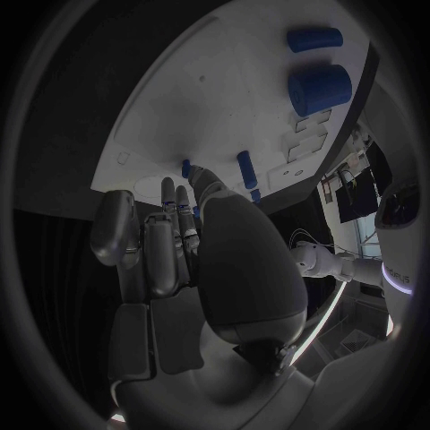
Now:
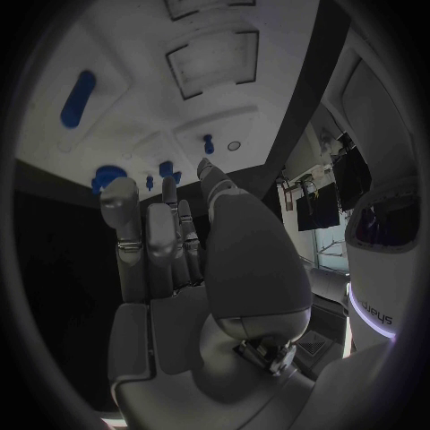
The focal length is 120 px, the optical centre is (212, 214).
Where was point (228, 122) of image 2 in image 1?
[300, 161]
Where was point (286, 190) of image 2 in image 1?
[323, 181]
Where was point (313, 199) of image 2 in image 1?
[352, 188]
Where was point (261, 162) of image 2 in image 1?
[311, 174]
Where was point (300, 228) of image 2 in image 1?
[342, 220]
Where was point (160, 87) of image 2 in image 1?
[273, 151]
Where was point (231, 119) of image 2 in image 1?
[302, 160]
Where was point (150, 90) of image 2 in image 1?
[268, 152]
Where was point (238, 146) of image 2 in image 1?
[301, 171]
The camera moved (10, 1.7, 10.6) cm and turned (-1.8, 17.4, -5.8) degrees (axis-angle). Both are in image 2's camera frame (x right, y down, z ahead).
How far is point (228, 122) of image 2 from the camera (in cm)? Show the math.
Match in image 1: (300, 161)
Lens distortion: too large to triangulate
Depth ≈ 13.7 cm
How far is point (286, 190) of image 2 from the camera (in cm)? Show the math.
Match in image 1: (323, 181)
Lens distortion: too large to triangulate
Depth ≈ 227.5 cm
